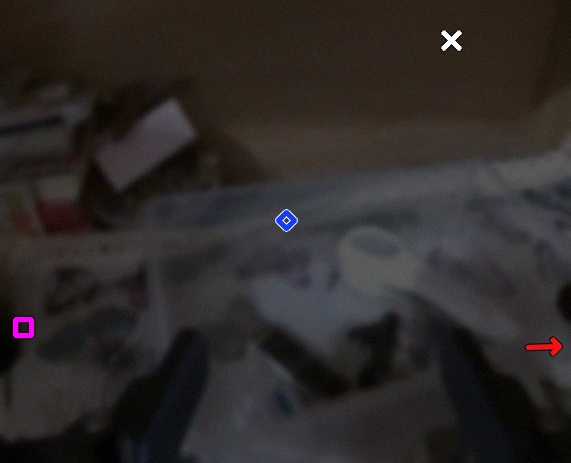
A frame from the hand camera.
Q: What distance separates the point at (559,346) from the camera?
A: ~0.254 m
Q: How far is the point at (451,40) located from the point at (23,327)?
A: ~0.465 m
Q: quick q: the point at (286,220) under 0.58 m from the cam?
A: yes
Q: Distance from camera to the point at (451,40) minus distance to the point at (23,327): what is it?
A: ~0.134 m
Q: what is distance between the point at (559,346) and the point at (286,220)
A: ~0.233 m
